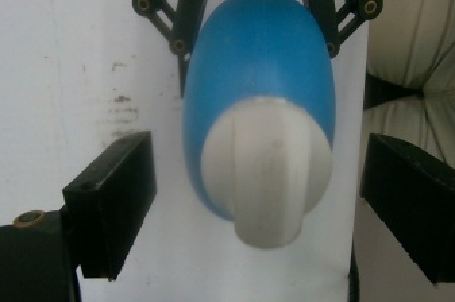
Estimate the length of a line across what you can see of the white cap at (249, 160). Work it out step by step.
Actual size ≈ 3.7 cm
Edges: (206, 134), (316, 202)
Size in pixels = √((316 - 206)² + (202 - 134)²) = 129 px
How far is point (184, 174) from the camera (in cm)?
30.3
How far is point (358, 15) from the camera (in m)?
0.124
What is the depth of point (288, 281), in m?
0.320
